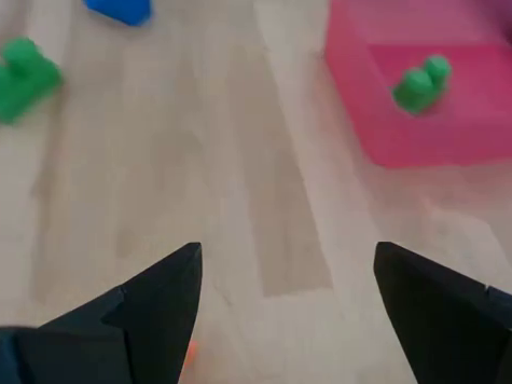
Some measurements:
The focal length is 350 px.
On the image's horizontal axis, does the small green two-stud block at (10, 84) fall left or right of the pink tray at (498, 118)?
left

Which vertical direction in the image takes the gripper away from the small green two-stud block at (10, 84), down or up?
down

